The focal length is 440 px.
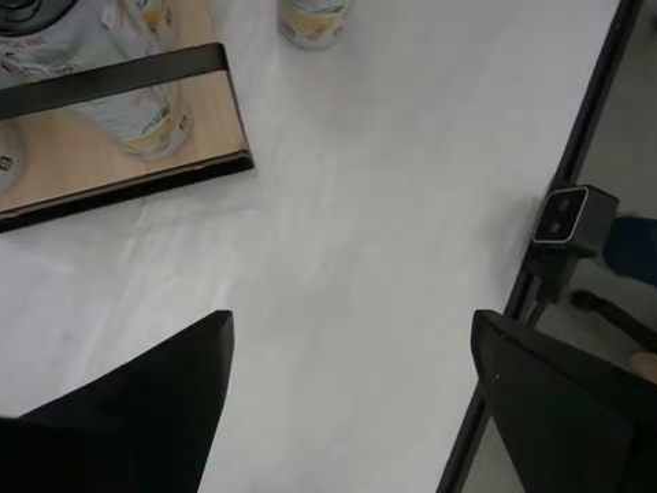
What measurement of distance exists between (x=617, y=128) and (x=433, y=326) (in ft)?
3.440

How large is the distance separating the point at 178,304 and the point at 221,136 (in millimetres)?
132

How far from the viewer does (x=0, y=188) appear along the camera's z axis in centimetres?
27.4

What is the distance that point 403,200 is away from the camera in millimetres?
358

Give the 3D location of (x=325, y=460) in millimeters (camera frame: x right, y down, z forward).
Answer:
(-3, 167, 343)

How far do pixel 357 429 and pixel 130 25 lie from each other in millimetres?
308

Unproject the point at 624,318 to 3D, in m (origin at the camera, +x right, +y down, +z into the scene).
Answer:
(0.770, 0.187, 1.180)

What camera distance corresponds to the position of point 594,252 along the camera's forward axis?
1.056 feet

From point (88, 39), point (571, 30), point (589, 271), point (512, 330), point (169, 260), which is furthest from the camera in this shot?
point (589, 271)

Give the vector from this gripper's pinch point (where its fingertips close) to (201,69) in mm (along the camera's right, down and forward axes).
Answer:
(-52, -86, 52)

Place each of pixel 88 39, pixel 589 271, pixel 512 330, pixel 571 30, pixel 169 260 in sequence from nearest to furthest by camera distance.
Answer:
pixel 512 330
pixel 88 39
pixel 169 260
pixel 571 30
pixel 589 271

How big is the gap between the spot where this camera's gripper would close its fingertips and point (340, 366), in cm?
24.9

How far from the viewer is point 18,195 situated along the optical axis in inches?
11.07

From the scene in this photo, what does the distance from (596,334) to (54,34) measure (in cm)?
137.8

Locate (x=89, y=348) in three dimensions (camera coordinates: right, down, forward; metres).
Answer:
(-0.182, 0.077, 0.326)

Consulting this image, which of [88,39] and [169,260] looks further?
[169,260]

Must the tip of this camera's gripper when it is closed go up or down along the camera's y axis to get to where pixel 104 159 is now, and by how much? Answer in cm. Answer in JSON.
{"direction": "up", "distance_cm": 7.8}

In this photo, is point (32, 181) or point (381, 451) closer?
point (32, 181)

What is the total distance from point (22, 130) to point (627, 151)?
1.256m

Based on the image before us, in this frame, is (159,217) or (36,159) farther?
(159,217)

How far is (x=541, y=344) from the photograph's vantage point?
0.085m

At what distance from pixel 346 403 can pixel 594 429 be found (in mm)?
297

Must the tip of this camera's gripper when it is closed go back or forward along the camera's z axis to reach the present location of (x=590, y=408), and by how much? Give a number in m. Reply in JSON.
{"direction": "back", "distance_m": 0.042}

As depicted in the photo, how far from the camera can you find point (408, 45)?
0.362 m

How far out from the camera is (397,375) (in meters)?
0.353

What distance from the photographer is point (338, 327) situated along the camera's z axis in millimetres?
349

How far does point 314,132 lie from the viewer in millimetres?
351
